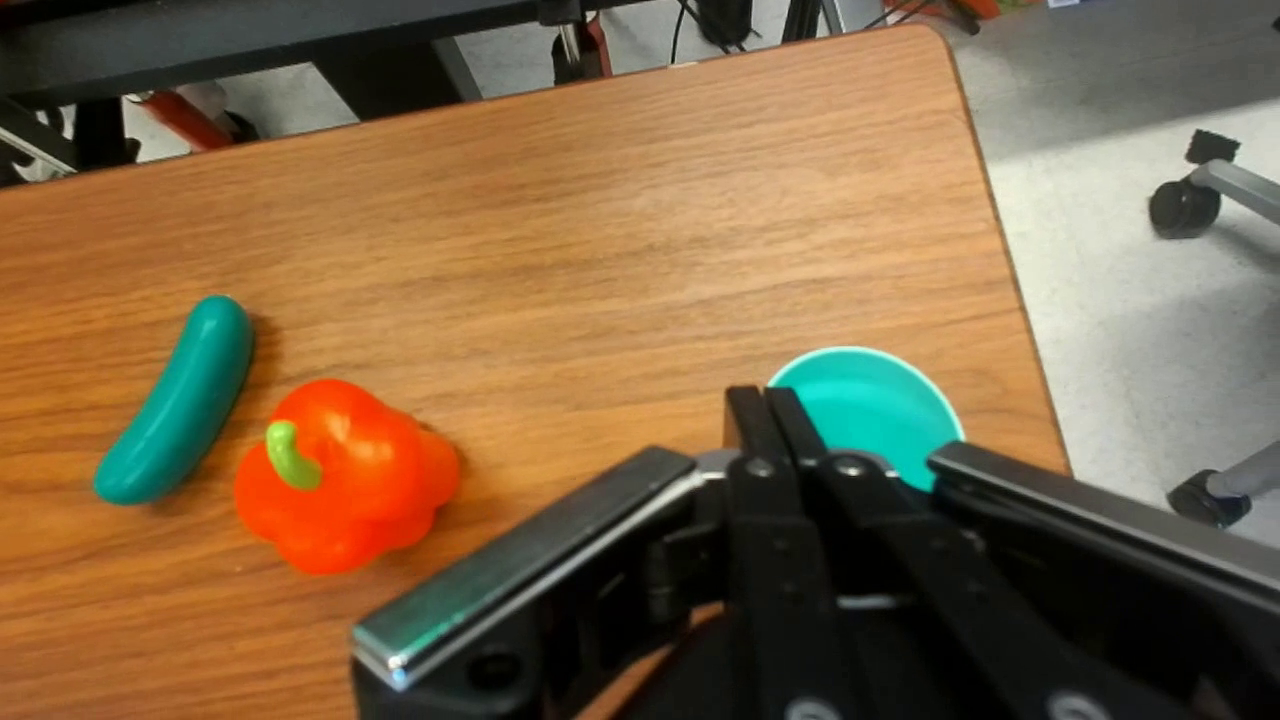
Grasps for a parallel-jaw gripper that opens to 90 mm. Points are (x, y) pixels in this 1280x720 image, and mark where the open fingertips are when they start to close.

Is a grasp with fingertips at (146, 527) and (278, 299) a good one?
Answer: Yes

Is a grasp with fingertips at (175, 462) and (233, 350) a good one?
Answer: No

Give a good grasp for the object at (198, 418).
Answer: [[138, 356], [271, 456]]

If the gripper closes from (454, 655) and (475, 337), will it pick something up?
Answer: No

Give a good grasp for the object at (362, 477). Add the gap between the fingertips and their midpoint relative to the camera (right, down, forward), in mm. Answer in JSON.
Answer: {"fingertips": [[324, 614], [356, 346]], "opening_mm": 72, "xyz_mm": [-81, 31, 199]}

